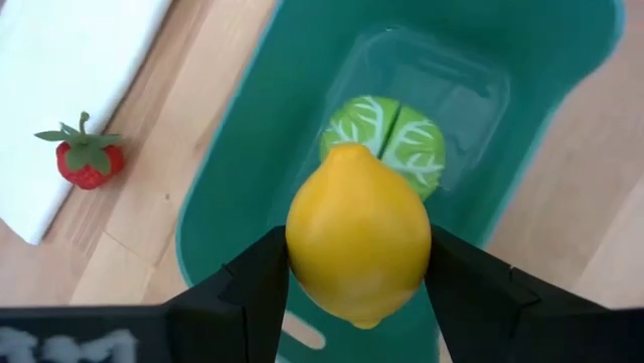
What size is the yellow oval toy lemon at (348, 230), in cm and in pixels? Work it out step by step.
Actual size ≈ 4.2 cm
Edge pixels: (298, 191), (418, 286)
Apparent size = √((418 - 298)² + (286 - 191)²) = 153 px
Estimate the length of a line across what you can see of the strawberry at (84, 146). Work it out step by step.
Actual size ≈ 3.5 cm
Edge pixels: (72, 128), (107, 181)
Apparent size = √((107 - 72)² + (181 - 128)²) = 64 px
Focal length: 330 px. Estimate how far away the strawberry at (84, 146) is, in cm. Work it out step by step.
Distance from the camera = focal length · actual size / apparent size = 330 · 3.5 / 64 = 18.0 cm
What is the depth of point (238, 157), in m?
0.132
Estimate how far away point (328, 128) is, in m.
0.135
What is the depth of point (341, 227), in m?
0.082
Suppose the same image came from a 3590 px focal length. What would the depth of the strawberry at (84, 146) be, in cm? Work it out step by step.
Distance from the camera = focal length · actual size / apparent size = 3590 · 3.5 / 64 = 196.3 cm
